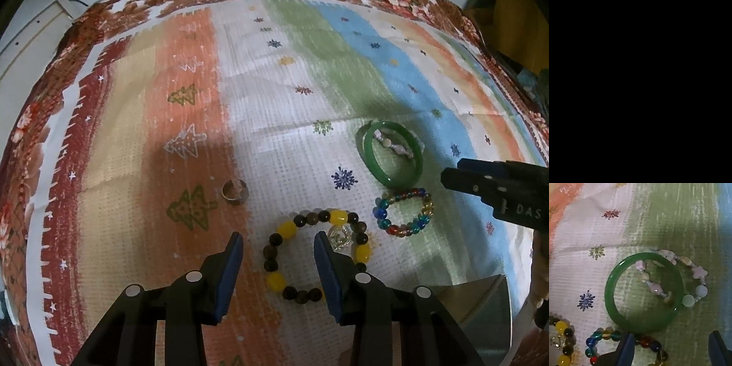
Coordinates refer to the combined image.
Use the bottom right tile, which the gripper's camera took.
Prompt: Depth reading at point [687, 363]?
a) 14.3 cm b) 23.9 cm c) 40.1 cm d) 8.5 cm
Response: a) 14.3 cm

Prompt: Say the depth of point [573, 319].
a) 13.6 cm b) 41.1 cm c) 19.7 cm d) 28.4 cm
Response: c) 19.7 cm

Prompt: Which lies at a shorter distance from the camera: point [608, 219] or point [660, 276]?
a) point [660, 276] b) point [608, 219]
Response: a) point [660, 276]

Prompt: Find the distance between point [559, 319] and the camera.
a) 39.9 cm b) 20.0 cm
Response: b) 20.0 cm

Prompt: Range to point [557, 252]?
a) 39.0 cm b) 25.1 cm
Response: b) 25.1 cm

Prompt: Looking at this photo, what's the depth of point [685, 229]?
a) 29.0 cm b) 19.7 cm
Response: b) 19.7 cm

